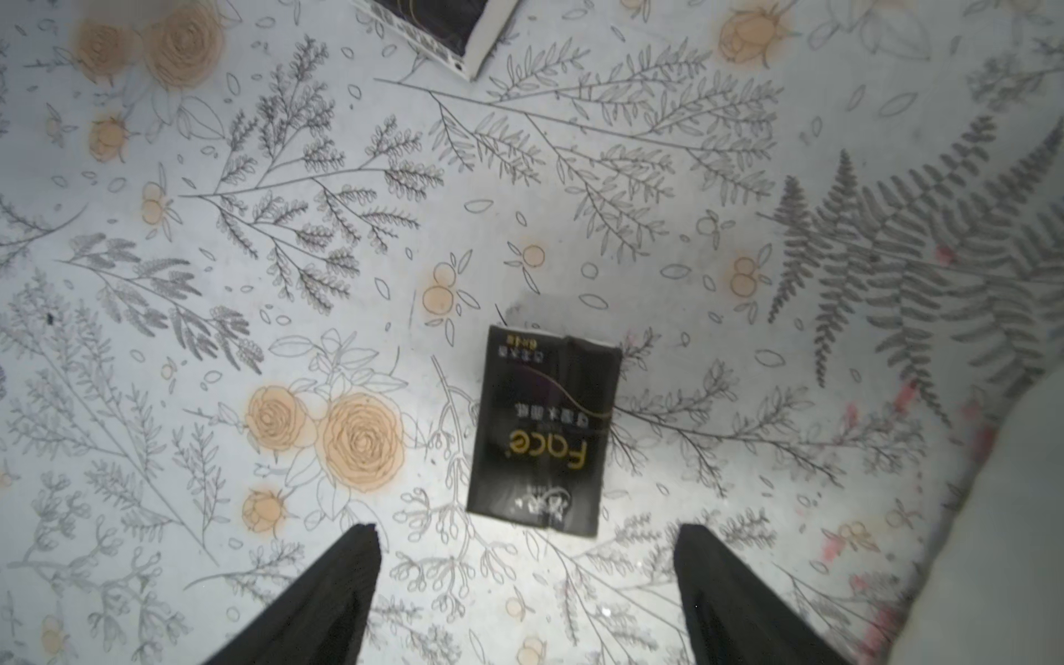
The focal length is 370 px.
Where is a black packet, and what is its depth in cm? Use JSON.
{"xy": [544, 431], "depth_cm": 12.5}
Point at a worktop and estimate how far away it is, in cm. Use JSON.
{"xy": [173, 300], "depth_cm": 16.6}
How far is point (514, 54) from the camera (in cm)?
14.4
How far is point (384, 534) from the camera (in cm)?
15.7
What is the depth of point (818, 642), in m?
0.060
